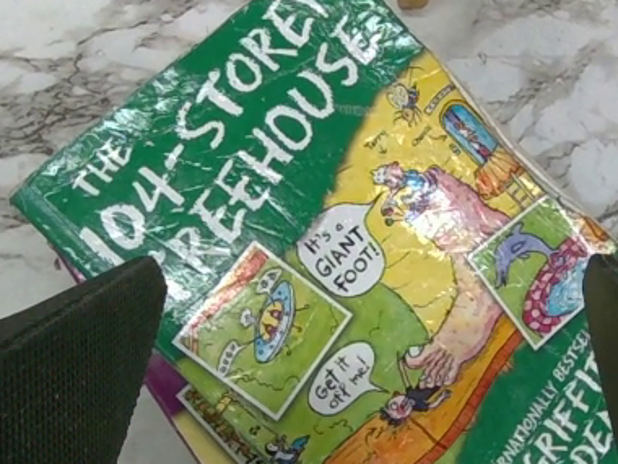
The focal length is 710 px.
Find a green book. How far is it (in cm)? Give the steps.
Position in the image: (368, 246)
Edges: (238, 431), (521, 158)
Size in pixels = √((521 - 238)² + (431 - 158)²) = 393 px
Physical size ≈ 12.5 cm
Depth = focal length · physical size / size in pixels = 710 · 12.5 / 393 = 22.6 cm
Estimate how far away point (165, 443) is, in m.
0.312
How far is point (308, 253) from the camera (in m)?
0.219
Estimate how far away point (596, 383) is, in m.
0.234
